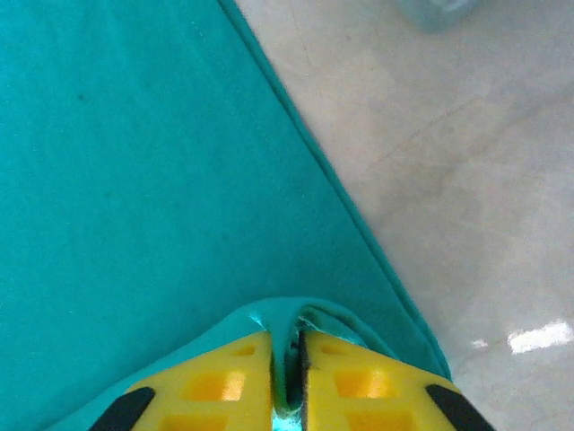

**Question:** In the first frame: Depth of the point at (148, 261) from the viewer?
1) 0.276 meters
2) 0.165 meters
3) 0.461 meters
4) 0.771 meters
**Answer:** 2

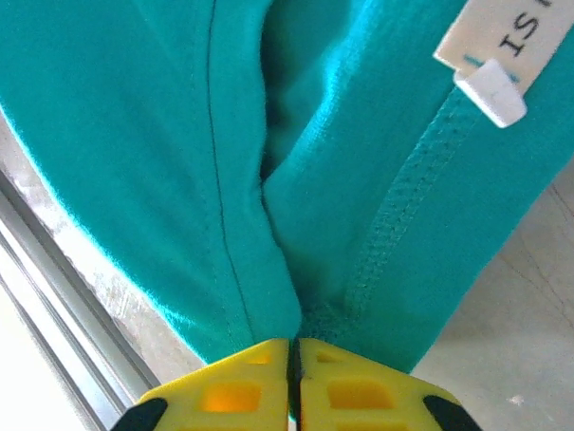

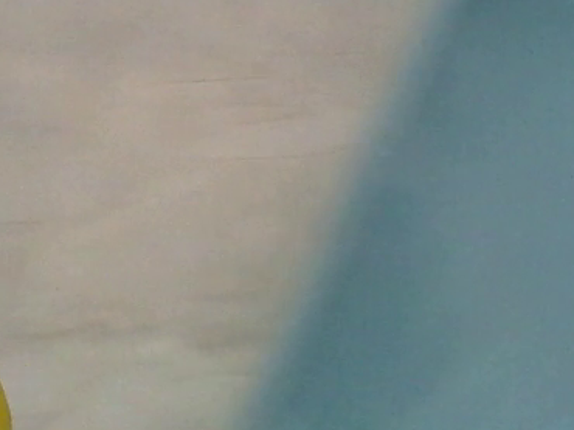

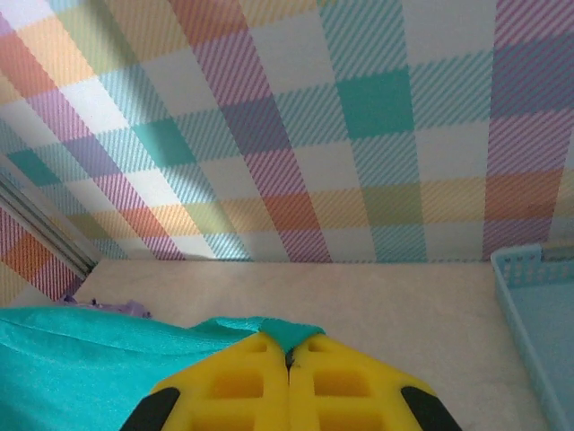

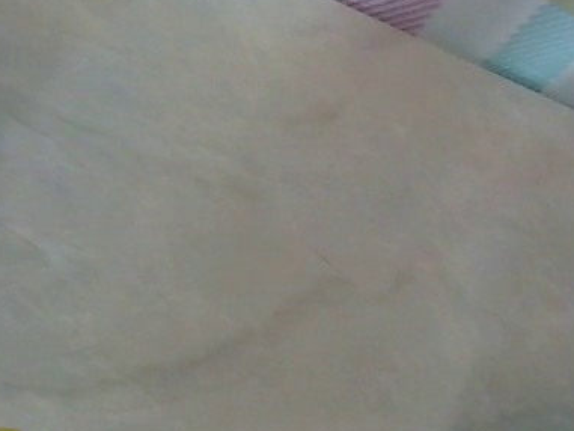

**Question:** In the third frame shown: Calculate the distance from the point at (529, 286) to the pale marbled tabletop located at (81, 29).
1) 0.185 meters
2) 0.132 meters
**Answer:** 1

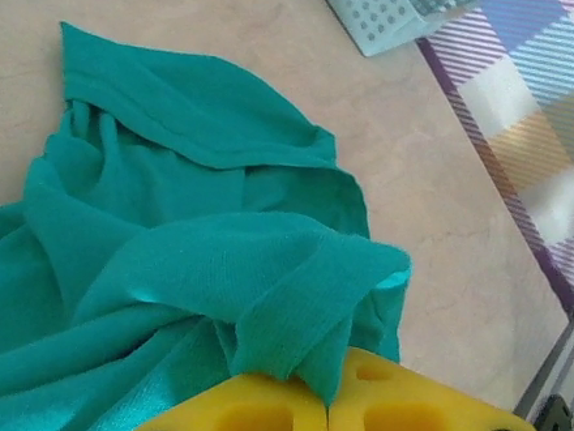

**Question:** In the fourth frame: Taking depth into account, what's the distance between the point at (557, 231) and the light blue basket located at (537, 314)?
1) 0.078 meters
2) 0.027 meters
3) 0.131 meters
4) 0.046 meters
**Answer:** 3

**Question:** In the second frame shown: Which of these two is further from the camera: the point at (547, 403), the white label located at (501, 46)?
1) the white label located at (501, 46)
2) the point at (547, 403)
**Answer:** 2

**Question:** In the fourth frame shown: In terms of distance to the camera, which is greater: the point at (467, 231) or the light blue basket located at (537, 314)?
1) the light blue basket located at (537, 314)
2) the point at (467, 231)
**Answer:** 2

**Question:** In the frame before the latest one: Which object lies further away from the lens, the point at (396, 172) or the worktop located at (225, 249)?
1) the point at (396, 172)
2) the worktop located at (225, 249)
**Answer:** 1

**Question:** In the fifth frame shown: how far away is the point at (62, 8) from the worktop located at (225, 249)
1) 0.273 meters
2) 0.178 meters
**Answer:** 2

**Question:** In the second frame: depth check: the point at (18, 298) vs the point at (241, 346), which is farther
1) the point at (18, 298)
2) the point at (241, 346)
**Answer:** 1

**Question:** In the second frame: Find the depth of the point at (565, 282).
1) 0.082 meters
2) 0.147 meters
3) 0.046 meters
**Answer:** 1

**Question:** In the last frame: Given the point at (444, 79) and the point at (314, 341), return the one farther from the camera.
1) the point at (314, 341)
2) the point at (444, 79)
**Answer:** 2

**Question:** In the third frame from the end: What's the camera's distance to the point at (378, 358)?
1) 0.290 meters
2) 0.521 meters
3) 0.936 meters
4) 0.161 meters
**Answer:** 2

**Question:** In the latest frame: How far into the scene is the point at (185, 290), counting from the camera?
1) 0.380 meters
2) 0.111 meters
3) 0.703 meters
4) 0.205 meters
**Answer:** 2

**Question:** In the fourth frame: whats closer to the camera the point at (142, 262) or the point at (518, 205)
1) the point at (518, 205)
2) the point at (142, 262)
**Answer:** 1

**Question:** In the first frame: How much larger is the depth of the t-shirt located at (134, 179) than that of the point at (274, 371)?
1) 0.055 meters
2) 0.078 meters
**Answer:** 2

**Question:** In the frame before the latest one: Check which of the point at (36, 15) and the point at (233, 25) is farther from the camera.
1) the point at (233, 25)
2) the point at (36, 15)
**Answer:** 1

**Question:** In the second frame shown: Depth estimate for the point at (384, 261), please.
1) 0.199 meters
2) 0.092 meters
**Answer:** 2

